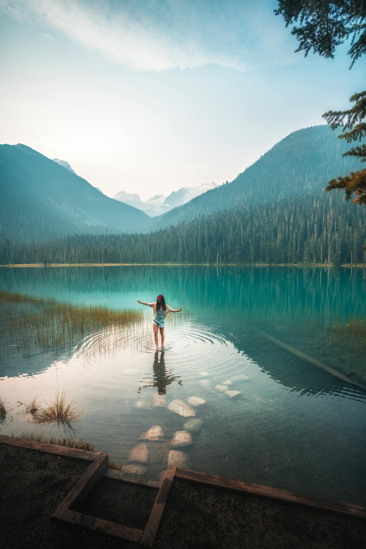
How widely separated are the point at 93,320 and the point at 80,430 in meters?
14.8

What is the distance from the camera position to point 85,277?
74.1 metres

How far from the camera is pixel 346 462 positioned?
656cm

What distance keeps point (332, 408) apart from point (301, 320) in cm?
1496

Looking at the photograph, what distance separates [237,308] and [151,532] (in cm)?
2635

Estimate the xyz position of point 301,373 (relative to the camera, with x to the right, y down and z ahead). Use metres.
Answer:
(5.20, 4.34, 12.30)

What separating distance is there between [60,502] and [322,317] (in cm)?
2448

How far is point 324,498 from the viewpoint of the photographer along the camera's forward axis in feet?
13.6

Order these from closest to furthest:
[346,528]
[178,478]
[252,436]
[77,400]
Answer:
[346,528], [178,478], [252,436], [77,400]

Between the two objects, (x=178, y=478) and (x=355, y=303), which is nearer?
(x=178, y=478)

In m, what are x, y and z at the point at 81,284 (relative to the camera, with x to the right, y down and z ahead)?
(-20.03, 1.98, 55.25)

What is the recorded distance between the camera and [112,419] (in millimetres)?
8406

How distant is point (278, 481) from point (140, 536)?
3554 millimetres

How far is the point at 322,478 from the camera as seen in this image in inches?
237

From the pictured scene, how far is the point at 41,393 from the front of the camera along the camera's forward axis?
1003 cm

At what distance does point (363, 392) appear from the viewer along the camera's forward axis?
10.3 m

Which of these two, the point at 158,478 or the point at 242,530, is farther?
the point at 158,478

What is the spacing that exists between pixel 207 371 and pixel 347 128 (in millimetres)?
11812

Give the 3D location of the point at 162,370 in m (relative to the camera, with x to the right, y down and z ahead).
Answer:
(-0.90, 4.26, 12.42)

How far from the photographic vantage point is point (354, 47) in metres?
9.79

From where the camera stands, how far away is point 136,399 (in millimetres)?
9688

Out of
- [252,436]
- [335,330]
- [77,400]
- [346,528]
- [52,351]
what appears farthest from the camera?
[335,330]

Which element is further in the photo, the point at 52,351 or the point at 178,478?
the point at 52,351
